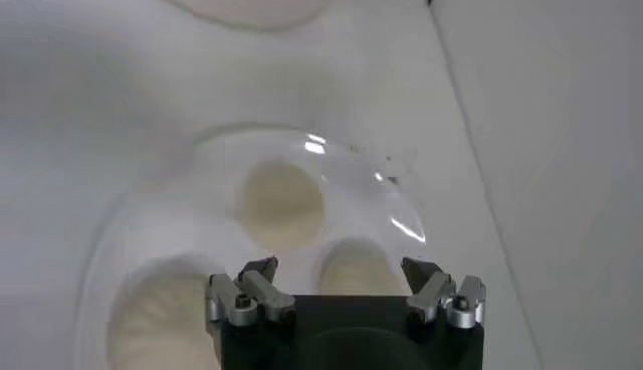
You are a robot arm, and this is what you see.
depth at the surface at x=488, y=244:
40.7cm.
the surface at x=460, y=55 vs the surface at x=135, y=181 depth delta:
20.4cm.
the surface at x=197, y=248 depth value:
29.1cm.
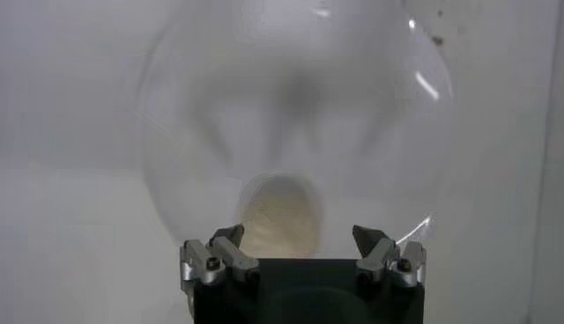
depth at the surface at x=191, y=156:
28.5cm.
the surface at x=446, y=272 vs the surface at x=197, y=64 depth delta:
7.4cm.
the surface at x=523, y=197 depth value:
34.9cm.
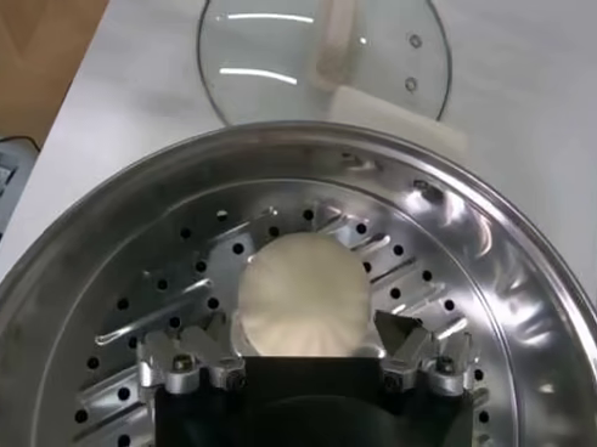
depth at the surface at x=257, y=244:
24.8cm.
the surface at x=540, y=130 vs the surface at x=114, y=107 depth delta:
6.4cm.
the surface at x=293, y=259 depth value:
21.2cm.
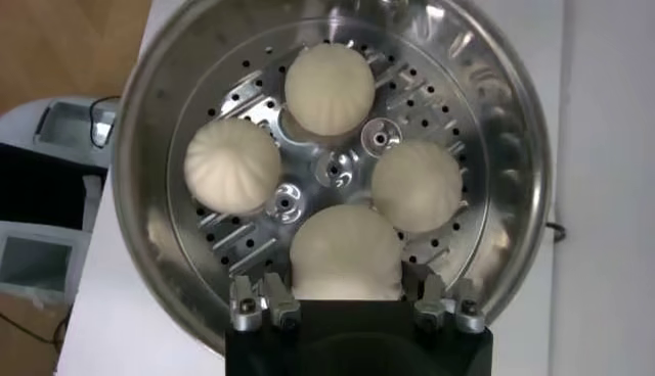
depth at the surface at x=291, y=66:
28.3cm.
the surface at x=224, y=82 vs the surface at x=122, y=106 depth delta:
7.8cm.
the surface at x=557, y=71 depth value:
48.9cm.
